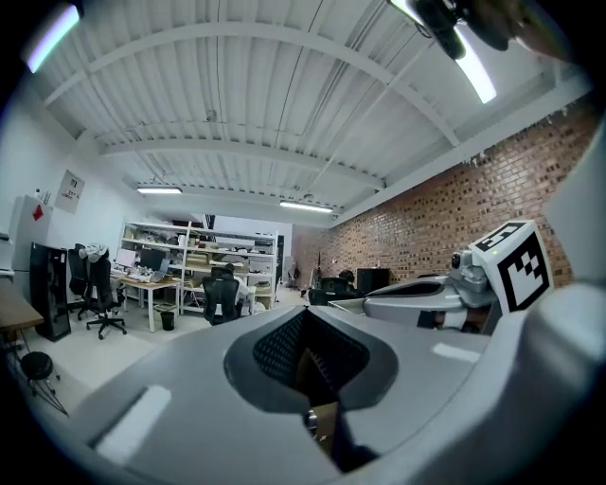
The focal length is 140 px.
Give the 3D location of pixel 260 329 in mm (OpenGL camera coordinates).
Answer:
(-23, -54, -67)

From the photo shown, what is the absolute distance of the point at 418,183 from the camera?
6.485 feet

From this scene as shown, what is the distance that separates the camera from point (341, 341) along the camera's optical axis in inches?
2.63

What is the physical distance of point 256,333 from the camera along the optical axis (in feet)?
0.21

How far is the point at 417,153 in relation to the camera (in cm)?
200.7

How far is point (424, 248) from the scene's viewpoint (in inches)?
69.10

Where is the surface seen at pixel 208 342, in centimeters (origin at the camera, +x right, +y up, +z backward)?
(-4.6, -5.5, -5.1)

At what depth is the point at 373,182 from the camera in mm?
2825

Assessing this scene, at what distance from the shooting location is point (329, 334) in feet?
0.25

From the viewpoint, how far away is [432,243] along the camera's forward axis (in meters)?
1.65

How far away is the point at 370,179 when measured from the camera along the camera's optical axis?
282.3 cm
